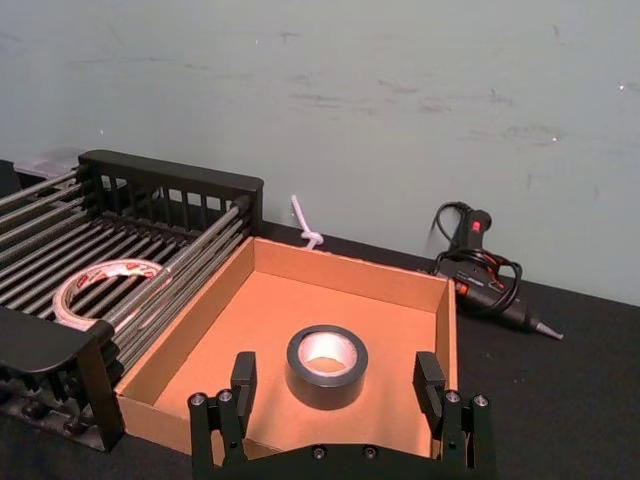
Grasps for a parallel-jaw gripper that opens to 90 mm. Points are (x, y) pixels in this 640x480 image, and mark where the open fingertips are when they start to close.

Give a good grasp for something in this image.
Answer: [[272, 366], [378, 379]]

